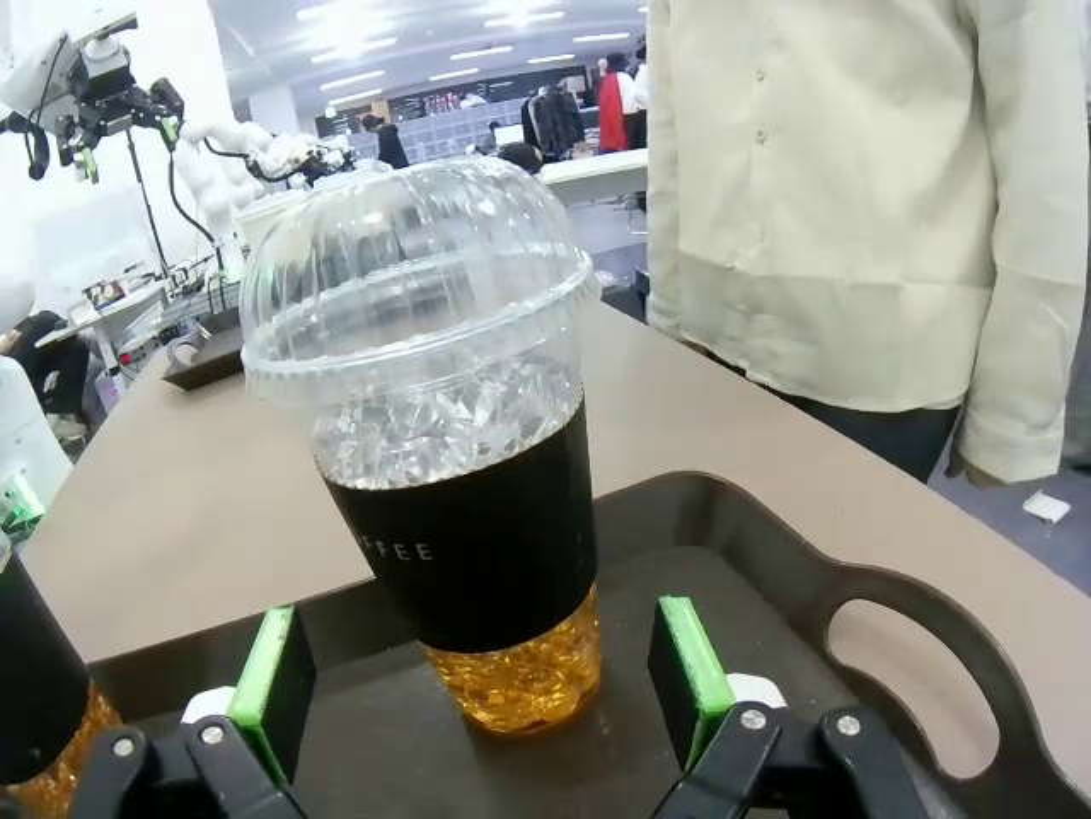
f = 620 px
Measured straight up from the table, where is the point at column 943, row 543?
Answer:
About 0.0 cm
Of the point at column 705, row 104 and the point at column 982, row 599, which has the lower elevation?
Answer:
The point at column 982, row 599
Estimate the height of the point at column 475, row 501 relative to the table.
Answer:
About 11.2 cm
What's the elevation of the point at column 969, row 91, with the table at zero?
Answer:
About 19.5 cm
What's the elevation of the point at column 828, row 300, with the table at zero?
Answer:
About 2.2 cm
